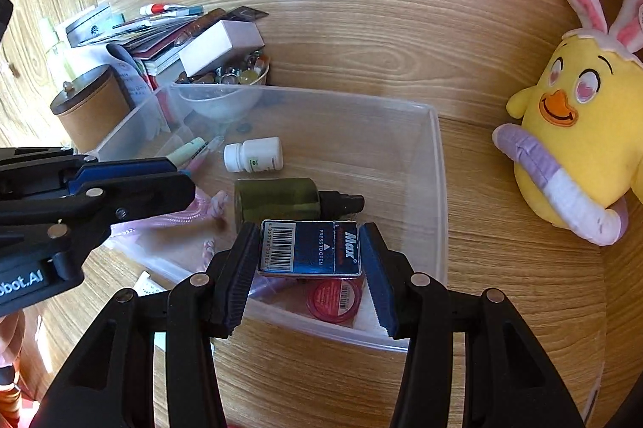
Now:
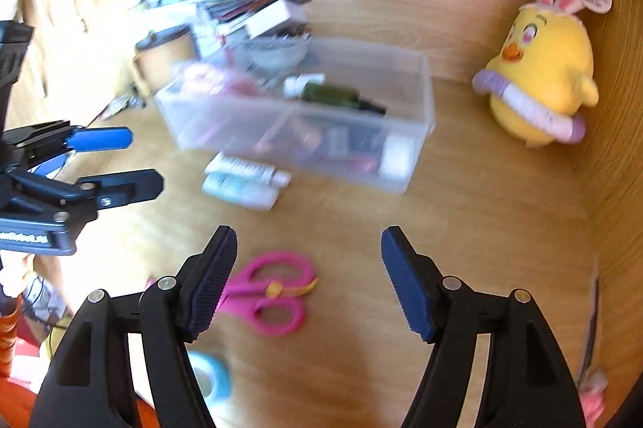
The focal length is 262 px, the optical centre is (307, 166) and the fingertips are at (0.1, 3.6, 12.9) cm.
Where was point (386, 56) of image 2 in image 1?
[375, 107]
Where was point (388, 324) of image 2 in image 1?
out of view
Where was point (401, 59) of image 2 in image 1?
[397, 112]
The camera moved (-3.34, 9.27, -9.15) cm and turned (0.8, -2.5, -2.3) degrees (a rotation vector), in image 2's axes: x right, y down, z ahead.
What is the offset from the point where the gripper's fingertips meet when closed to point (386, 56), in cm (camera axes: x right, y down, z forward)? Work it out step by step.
In image 1: (375, 107)
Lens distortion: too large to triangulate
Depth by eye ≈ 28.0 cm
Right of the camera ≈ 9.3 cm
Down from the camera ≈ -13.0 cm
Offset = (right, down, depth) − fingertips = (9.3, -13.0, 28.0) − (0.1, 3.6, 12.9) = (9.2, -16.6, 15.1) cm
Between the fingers? no
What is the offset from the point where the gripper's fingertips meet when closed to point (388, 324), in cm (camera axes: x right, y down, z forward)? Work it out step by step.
In image 1: out of view, so can't triangulate
Depth by eye ≈ 14.2 cm
Right of the camera ≈ 5.3 cm
Down from the camera ≈ 10.3 cm
Offset = (right, down, depth) − fingertips = (5.3, 10.3, 14.2) − (0.1, 3.6, 12.9) = (5.2, 6.7, 1.3) cm
Between the fingers? no
